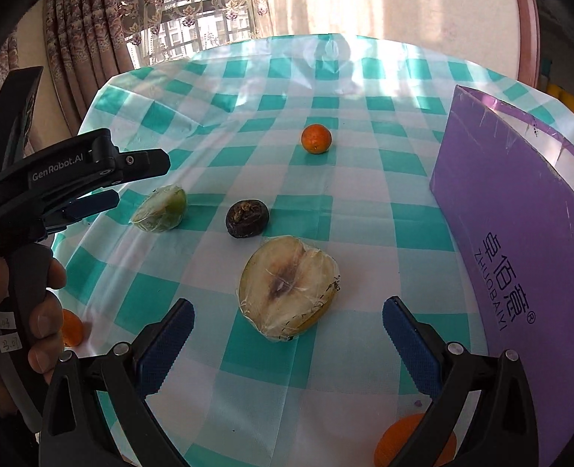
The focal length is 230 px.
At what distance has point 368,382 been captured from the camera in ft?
0.357

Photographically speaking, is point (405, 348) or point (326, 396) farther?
point (326, 396)

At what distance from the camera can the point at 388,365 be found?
0.373 feet

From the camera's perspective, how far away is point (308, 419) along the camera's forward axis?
9.8 centimetres

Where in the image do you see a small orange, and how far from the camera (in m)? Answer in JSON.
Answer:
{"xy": [316, 138], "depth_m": 0.256}

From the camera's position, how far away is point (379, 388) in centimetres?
10.5

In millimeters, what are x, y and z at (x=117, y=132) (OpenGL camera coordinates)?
(-307, 183, -302)

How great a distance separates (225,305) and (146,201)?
0.141 m

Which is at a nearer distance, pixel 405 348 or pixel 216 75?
pixel 405 348

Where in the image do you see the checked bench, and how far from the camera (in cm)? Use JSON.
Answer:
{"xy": [325, 197], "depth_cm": 21.9}

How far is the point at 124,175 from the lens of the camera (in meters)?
0.102

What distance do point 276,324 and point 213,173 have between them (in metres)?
0.222

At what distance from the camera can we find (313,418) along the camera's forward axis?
0.323 feet

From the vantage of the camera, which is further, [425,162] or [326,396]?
[425,162]

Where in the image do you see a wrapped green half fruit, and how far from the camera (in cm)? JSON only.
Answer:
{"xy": [161, 209], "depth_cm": 18.3}

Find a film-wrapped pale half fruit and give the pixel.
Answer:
(289,287)

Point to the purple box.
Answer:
[511, 227]

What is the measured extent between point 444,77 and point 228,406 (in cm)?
64.4

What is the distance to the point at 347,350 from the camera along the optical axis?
0.125m

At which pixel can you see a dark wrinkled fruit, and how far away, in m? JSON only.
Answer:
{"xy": [247, 219], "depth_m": 0.185}

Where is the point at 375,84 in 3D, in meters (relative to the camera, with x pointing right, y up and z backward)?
(0.193, 0.328, -0.403)

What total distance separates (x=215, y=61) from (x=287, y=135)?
1.215 feet

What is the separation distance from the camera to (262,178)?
0.832 feet
